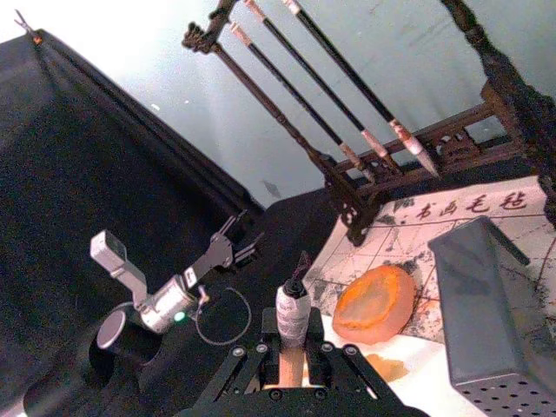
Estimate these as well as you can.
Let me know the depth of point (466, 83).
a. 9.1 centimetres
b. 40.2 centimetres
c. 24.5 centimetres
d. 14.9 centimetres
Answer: b. 40.2 centimetres
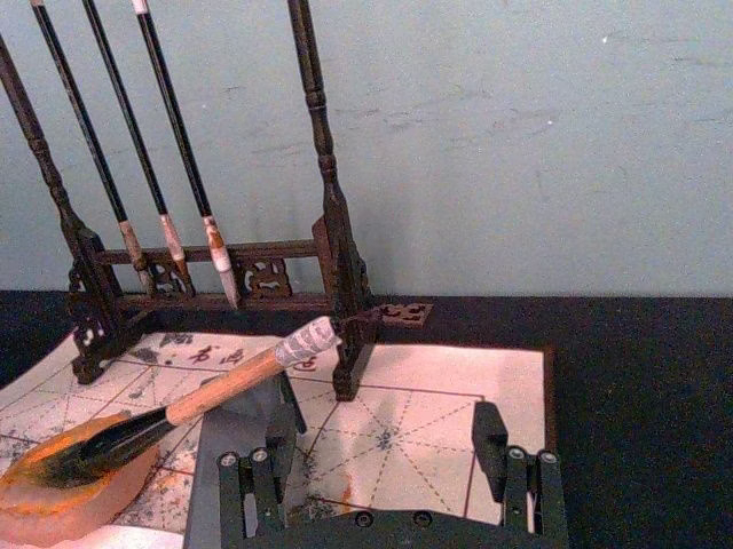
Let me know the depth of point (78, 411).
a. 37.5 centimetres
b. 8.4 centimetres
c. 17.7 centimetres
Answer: a. 37.5 centimetres
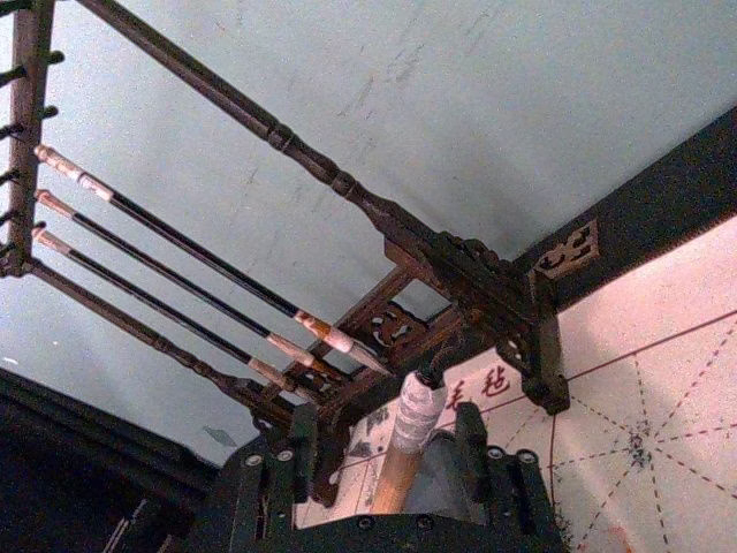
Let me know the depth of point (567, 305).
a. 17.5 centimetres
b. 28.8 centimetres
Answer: b. 28.8 centimetres
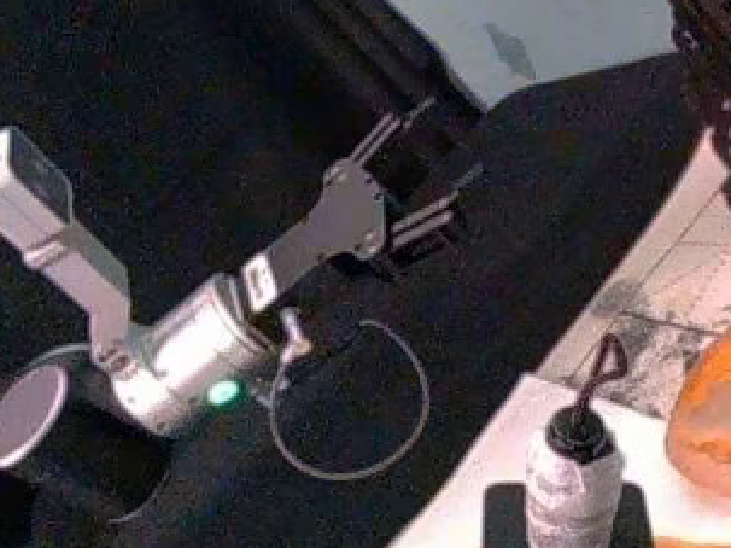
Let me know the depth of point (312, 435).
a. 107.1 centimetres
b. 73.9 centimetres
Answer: b. 73.9 centimetres
